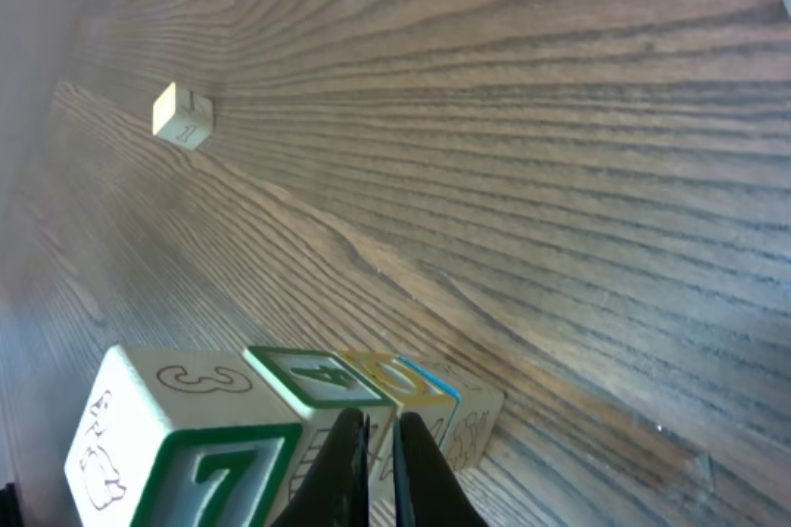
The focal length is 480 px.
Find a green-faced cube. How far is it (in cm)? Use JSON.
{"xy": [187, 436], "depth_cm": 7.8}
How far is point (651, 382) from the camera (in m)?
0.139
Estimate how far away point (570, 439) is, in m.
0.150
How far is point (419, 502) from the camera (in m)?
0.062
